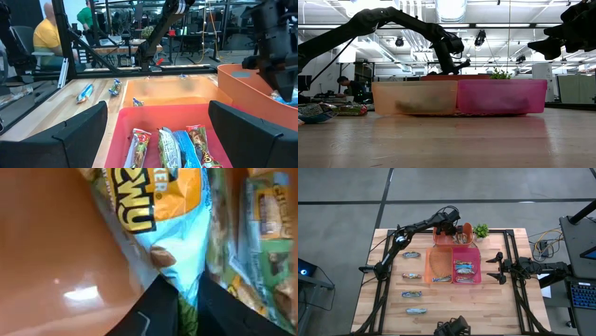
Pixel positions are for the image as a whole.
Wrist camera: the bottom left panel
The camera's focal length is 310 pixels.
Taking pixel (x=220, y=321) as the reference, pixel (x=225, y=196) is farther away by 9cm.
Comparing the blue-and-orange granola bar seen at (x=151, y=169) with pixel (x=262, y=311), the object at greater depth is pixel (x=262, y=311).
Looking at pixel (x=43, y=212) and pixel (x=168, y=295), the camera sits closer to pixel (x=168, y=295).
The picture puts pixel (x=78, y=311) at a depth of 18cm.
